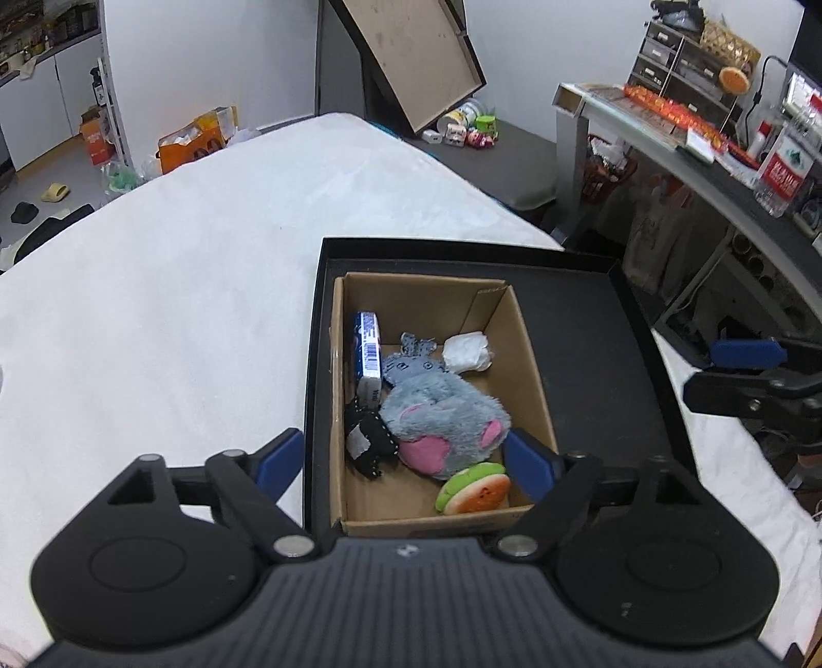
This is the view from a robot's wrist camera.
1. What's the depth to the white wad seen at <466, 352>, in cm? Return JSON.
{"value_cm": 36}
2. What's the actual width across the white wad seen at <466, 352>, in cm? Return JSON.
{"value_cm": 5}
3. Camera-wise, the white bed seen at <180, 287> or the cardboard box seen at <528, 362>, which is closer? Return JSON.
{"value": "cardboard box"}
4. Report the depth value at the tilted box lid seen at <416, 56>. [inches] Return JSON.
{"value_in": 28}
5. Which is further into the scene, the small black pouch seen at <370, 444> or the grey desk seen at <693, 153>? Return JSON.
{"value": "grey desk"}
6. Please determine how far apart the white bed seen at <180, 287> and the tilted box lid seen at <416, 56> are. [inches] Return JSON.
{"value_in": 29}
